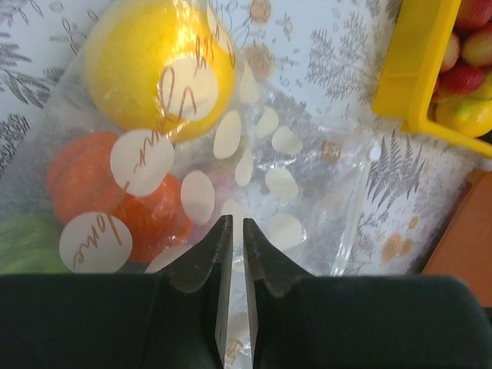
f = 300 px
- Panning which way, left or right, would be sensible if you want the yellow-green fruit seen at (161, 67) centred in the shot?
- Left
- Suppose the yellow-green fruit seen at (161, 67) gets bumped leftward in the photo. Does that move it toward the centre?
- No
